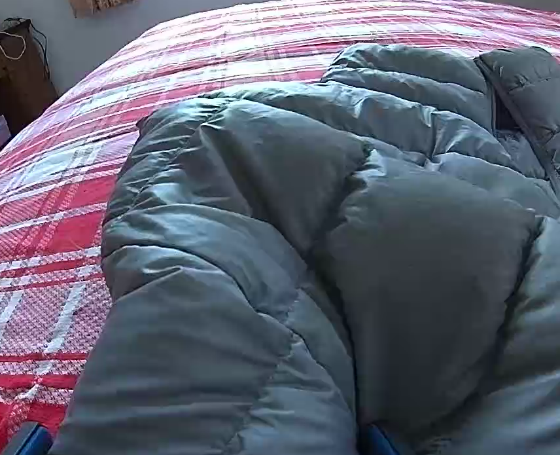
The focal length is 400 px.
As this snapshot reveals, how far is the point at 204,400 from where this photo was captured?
7.4 centimetres

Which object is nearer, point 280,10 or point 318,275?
point 318,275

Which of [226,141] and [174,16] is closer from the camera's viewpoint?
[226,141]

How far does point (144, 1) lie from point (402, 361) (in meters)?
1.944

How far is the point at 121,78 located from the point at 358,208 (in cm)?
47.1

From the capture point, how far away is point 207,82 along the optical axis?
14.44 inches

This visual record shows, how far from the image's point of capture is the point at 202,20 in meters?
0.816

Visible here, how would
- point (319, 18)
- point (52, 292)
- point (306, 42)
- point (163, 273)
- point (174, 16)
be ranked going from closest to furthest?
point (163, 273)
point (52, 292)
point (306, 42)
point (319, 18)
point (174, 16)

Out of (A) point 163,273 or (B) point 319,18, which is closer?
(A) point 163,273

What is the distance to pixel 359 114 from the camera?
6.60 inches

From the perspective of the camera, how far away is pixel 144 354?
0.076 m

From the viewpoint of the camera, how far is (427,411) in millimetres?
92

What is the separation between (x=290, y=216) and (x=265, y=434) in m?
0.057

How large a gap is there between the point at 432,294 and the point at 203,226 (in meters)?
0.060

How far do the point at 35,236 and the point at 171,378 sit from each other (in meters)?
0.175

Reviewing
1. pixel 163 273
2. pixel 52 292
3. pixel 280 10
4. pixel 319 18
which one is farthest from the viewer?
pixel 280 10

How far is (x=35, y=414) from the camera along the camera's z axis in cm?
11.2

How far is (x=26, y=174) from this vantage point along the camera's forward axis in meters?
0.279

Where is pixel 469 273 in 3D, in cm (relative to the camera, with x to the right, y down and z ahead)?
(4.9, 0.9, 9.6)

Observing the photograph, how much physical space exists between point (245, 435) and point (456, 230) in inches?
2.87

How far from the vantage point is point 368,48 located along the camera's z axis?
0.816 feet

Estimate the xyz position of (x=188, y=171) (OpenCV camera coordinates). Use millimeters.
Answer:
(-26, -16, 113)

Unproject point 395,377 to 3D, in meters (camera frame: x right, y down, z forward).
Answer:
(0.030, 0.036, 0.095)
